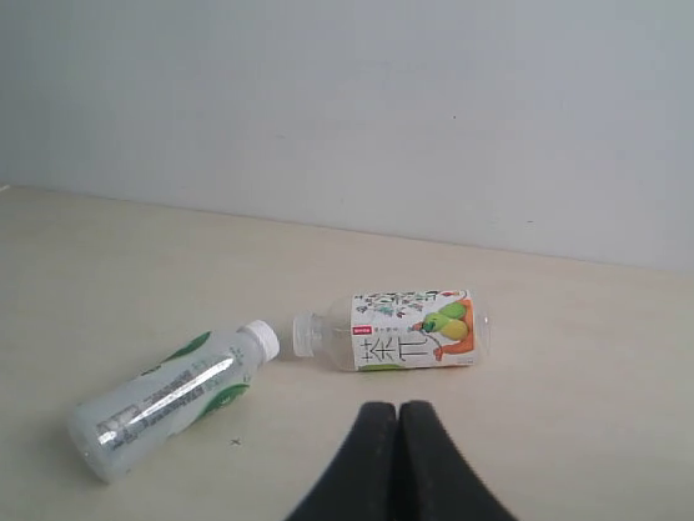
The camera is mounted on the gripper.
Estimate the distance between the camera and the bottle at pixel (116, 427).
Looks like 45.6 centimeters.
Not the length, the width: how wide is the bottle at pixel (116, 427)?
That'd be about 5.5 centimeters.
The bottle at pixel (116, 427) — how long is it?
It measures roughly 18.1 centimeters.
